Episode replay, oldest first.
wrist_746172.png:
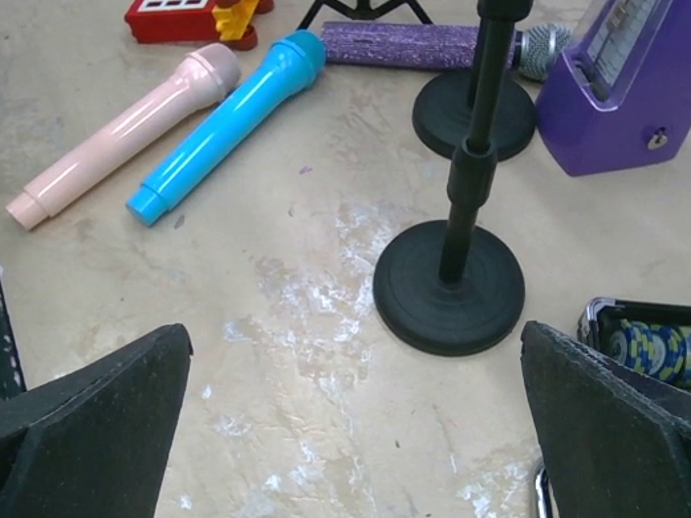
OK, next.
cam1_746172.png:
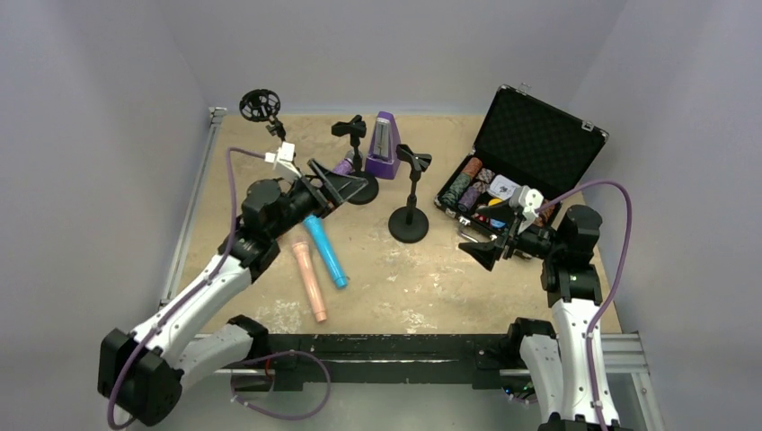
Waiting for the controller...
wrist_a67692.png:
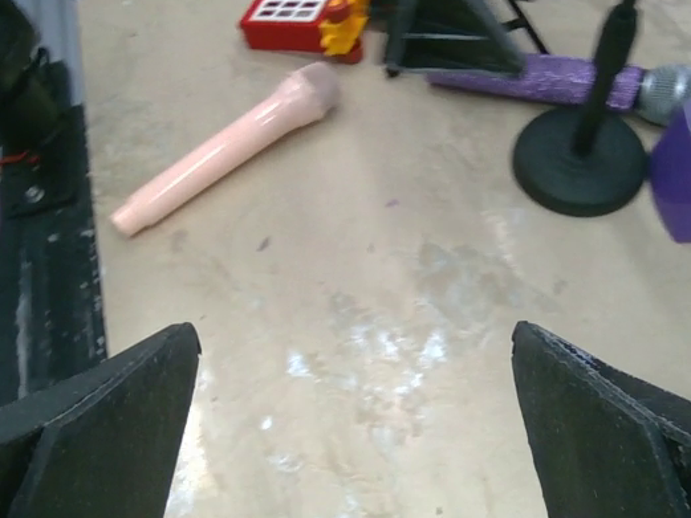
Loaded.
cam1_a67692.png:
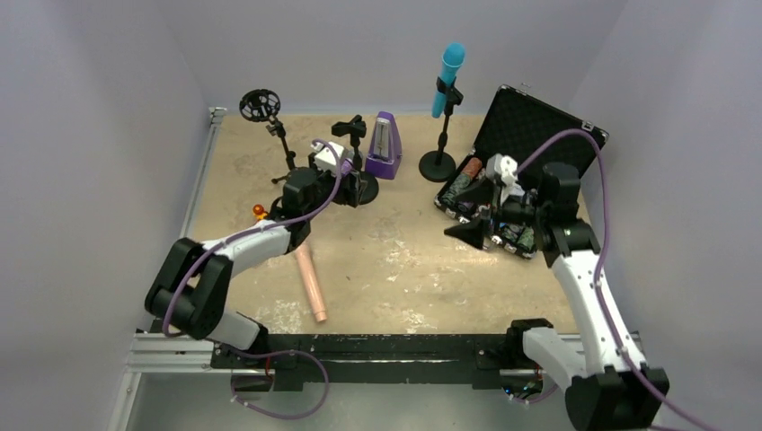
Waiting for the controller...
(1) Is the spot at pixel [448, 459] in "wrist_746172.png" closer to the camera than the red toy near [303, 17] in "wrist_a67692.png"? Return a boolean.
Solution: true
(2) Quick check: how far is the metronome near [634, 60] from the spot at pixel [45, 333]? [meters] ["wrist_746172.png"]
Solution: 0.468
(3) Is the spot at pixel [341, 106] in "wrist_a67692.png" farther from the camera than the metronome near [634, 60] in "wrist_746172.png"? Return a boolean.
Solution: true
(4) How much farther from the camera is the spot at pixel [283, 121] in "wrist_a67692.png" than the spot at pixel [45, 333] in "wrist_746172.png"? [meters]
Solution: 0.095
